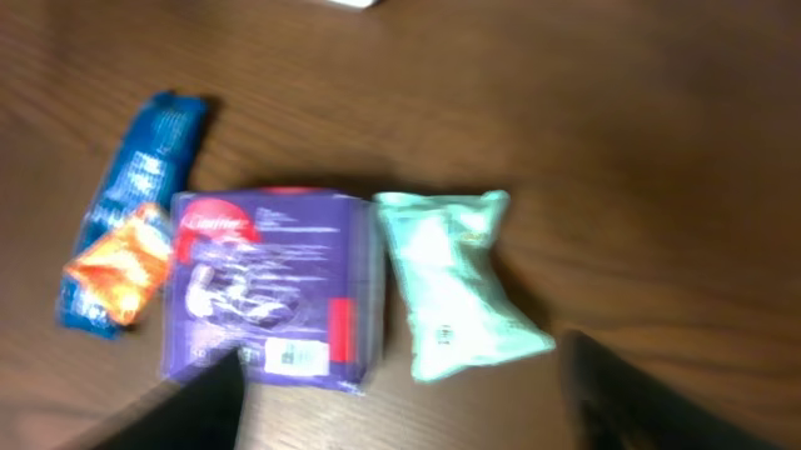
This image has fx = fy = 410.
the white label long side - 3.8 centimetres.
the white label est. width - 2.1 centimetres.
